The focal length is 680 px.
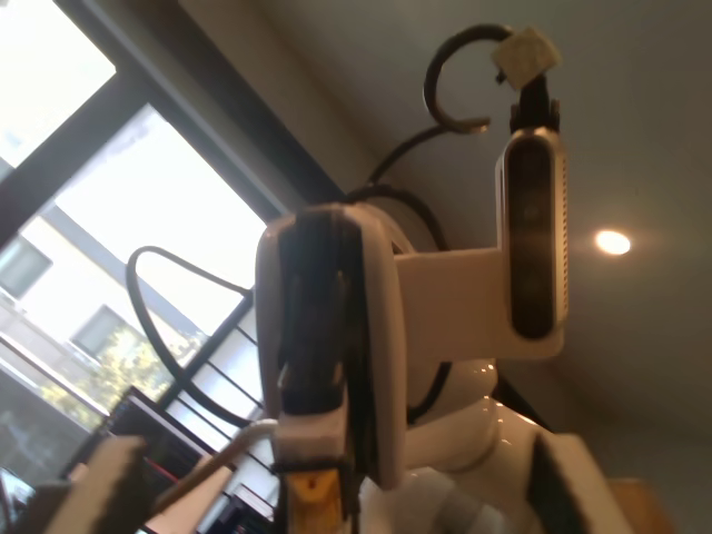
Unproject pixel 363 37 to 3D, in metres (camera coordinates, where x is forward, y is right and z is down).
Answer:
(2.225, 0.019, -0.766)

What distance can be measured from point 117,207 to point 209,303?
0.596 metres

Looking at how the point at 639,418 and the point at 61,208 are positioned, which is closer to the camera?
the point at 61,208

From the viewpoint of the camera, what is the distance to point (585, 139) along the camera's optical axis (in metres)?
2.168

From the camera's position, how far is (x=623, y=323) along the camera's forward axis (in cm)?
294.8

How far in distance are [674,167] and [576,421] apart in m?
2.132

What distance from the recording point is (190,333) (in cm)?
314.0

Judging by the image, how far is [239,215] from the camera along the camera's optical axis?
3170 millimetres

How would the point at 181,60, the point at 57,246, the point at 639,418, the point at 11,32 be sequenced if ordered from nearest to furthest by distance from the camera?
1. the point at 181,60
2. the point at 11,32
3. the point at 57,246
4. the point at 639,418

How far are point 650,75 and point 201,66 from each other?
4.960ft

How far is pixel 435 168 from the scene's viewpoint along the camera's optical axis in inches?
101.96

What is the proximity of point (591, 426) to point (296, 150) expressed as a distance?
7.885 feet

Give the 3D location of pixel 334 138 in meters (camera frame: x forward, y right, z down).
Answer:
(2.587, -0.088, -0.509)

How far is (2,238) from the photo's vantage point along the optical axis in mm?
2742

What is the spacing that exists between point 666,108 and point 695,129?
0.104 metres

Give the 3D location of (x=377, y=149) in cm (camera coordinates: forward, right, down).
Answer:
(267.6, 8.0, -48.3)

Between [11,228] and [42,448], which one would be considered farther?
[42,448]

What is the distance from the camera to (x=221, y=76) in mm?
2500

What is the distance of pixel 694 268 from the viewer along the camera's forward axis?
7.924 feet

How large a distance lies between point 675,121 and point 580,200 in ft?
1.808

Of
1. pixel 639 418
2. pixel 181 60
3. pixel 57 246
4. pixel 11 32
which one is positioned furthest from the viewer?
pixel 639 418

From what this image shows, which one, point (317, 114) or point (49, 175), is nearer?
point (317, 114)

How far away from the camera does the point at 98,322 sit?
3.080m
